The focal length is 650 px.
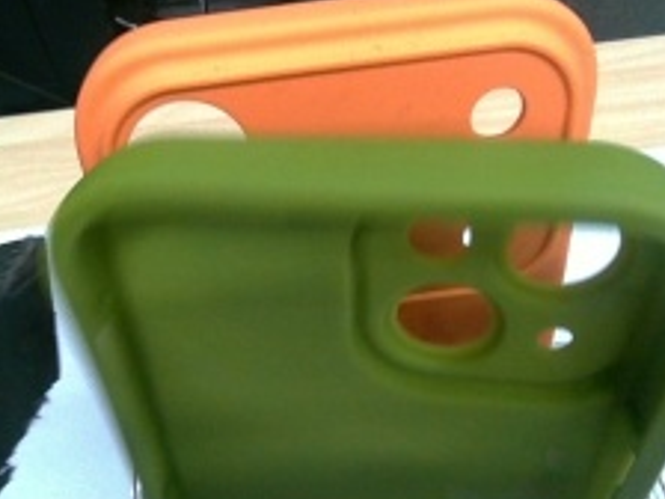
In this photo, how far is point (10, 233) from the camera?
279 mm

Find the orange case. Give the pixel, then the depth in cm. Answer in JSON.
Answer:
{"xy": [345, 63], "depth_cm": 8.7}

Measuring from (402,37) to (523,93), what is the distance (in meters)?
0.019

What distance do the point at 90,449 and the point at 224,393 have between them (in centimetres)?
14.7

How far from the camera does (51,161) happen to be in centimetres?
30.6

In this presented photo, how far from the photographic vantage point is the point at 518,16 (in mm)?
87

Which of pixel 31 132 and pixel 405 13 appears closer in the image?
pixel 405 13

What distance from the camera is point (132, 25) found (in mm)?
1337

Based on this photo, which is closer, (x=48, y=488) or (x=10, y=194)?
(x=48, y=488)

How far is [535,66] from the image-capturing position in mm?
89

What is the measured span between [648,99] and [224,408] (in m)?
0.308

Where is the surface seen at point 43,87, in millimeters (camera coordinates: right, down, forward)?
(-569, -317, 1208)

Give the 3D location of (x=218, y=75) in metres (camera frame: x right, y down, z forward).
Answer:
(-0.016, -0.024, 0.087)

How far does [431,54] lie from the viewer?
3.41 inches

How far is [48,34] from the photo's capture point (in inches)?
44.41

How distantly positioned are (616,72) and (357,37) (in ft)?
0.971

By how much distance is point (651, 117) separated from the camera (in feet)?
1.045

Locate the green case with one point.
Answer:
(390, 393)
